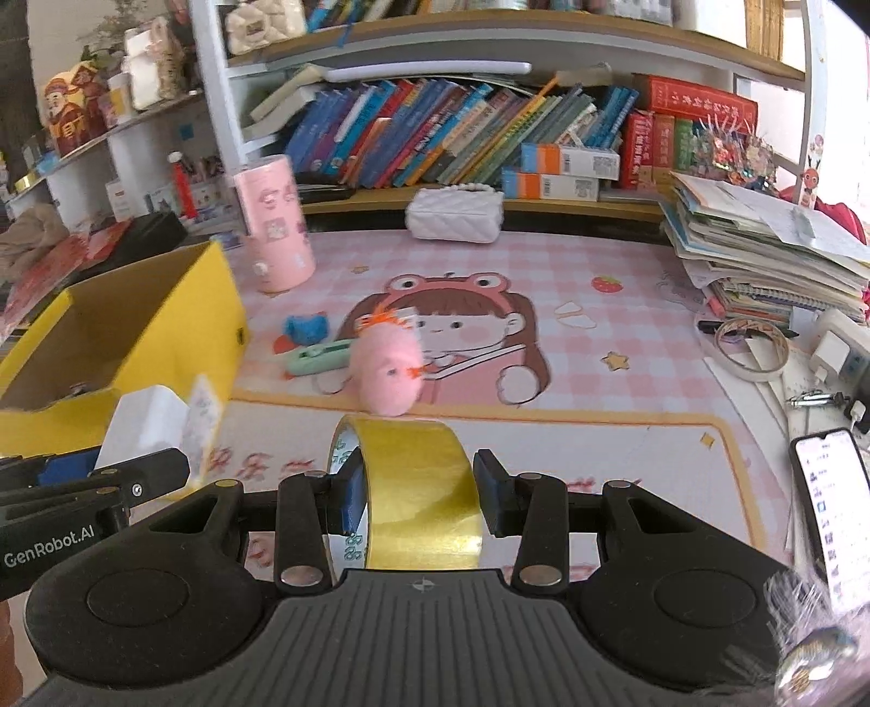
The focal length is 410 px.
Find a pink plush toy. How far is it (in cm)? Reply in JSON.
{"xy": [386, 376], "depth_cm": 28.6}
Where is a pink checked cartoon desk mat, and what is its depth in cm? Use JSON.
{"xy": [626, 283], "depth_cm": 43.1}
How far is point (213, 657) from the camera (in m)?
0.036
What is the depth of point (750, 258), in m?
0.313
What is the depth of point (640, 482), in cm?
24.0
